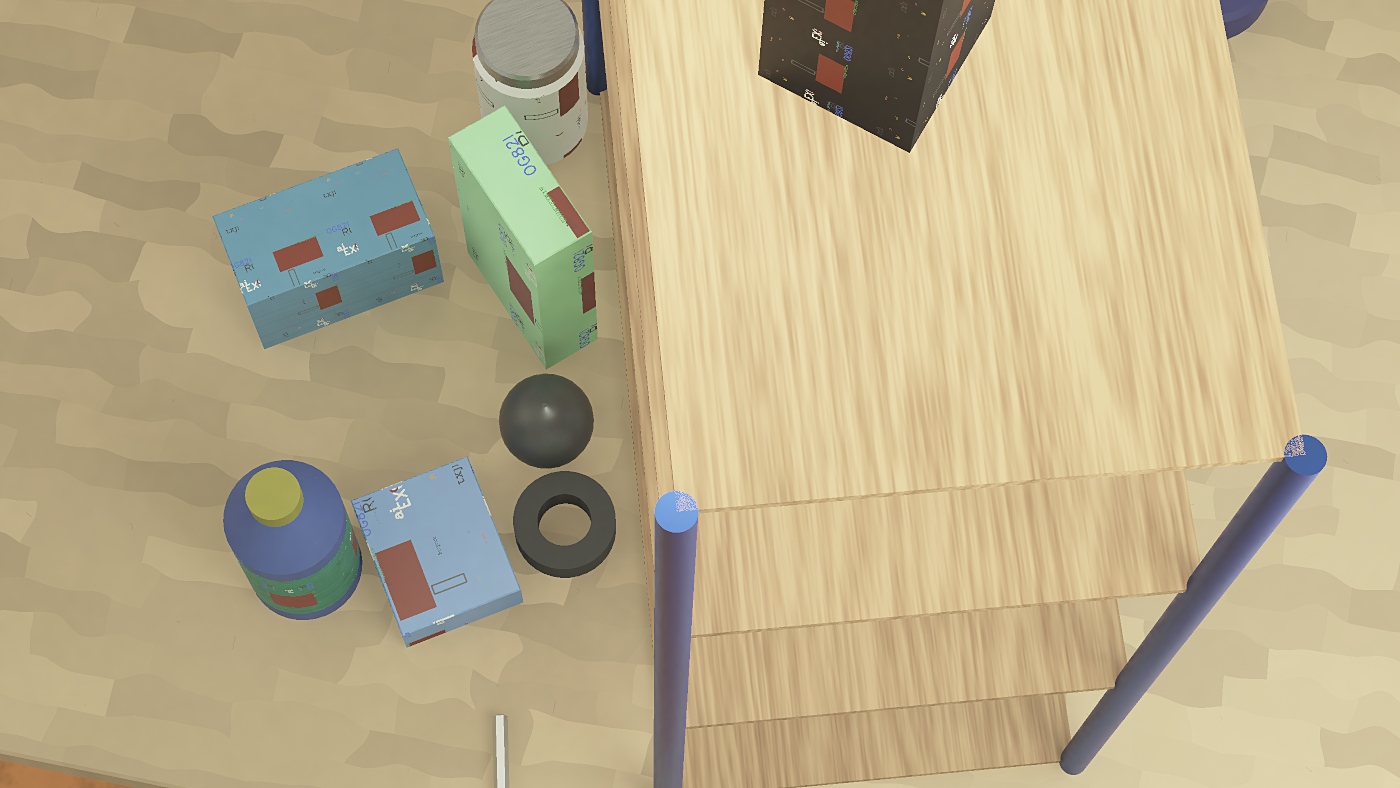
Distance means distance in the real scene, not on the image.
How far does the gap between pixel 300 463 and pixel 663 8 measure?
50.6cm

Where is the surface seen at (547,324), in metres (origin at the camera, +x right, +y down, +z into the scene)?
(-0.090, -0.041, 1.500)

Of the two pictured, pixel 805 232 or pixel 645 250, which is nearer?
pixel 805 232

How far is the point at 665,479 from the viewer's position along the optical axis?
3.764ft

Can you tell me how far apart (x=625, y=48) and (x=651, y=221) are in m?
0.254

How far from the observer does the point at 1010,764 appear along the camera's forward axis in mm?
1483

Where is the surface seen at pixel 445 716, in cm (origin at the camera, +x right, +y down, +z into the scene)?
(-14.9, 18.9, 149.1)

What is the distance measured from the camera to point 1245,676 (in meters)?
1.508

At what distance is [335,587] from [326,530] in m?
0.069

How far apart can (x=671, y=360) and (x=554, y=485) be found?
0.562m

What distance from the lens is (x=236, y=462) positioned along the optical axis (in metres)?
1.542

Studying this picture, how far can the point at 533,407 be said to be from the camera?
58.98 inches

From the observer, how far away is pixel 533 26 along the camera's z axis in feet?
4.955

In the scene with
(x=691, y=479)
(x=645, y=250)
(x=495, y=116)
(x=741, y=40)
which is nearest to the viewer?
(x=691, y=479)

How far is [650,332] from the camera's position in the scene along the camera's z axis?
1.171 metres

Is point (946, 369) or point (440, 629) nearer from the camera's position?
point (946, 369)

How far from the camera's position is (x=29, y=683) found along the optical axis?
4.900 feet
